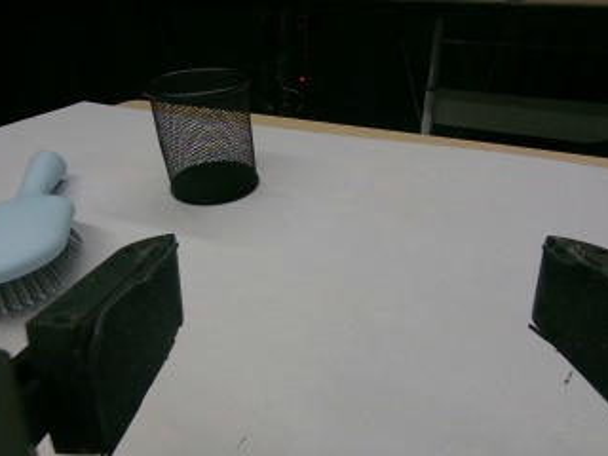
1. Estimate the camera's range to the spot at <225, 105>.
Options: 32.8 cm | 23.1 cm | 16.3 cm
32.8 cm
2. I want to know how far the spot at <333, 29> is from the spot at <111, 219>.
Options: 295.3 cm | 515.0 cm | 169.3 cm | 97.1 cm
169.3 cm
3. quick q: the spot at <151, 141> under 30 cm from the cam?
Options: Yes | No
No
4. Say the depth of the spot at <481, 265>.
Options: 28.3 cm | 13.8 cm
28.3 cm
5. Given 400 cm, is the spot at <333, 29> nearer the camera than that?
Options: No | Yes
Yes
6. What is the direct line distance between the spot at <481, 265> and the spot at <453, 152>?
Options: 9.6 cm | 13.9 cm | 20.3 cm
20.3 cm
7. How far is the spot at <453, 152> from where the picture was taken?
Options: 73.1 cm | 45.0 cm
45.0 cm
8. please estimate depth for the spot at <354, 238>
Options: 31.7 cm | 68.9 cm
31.7 cm
